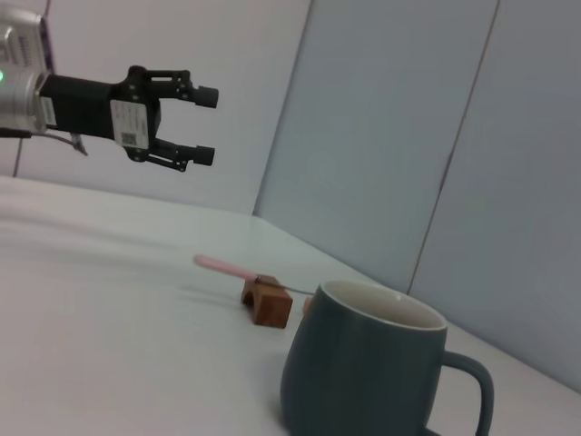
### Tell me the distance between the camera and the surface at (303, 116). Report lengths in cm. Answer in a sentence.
It's about 93.6 cm away.

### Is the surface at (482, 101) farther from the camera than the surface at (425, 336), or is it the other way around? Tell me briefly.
The surface at (482, 101), by depth.

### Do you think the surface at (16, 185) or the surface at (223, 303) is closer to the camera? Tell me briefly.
The surface at (223, 303).

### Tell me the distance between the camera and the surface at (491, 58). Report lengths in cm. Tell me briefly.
66.3 cm, roughly.

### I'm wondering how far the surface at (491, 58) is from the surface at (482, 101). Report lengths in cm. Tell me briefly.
Around 5.1 cm.

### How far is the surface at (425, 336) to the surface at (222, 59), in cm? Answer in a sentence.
They're about 71.1 cm apart.

